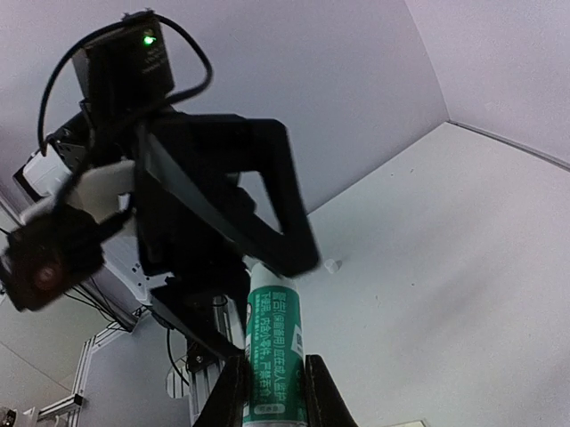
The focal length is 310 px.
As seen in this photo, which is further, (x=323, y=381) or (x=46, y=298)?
(x=46, y=298)

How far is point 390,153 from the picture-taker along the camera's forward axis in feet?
2.41

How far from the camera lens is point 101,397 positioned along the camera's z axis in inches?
23.40

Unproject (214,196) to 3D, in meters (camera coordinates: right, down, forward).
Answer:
(-0.022, -0.006, 0.105)

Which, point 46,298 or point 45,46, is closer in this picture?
point 46,298

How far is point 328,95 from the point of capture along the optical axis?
63.9cm

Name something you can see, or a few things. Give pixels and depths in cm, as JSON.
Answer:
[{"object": "tube", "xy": [273, 338], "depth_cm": 9.2}]

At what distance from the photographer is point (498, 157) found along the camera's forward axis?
0.52 meters

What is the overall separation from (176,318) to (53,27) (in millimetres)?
666

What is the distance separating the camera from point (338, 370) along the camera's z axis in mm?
400

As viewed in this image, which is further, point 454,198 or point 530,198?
point 454,198

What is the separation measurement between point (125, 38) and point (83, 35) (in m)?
0.52

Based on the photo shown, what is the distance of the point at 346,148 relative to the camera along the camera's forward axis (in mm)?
702

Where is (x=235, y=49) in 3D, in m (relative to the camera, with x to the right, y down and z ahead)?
(-0.087, -0.333, 0.554)

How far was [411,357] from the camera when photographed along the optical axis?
35.6 cm

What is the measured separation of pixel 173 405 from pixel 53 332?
3.751 ft

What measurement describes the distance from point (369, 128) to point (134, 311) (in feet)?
2.59

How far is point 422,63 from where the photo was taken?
0.65 metres
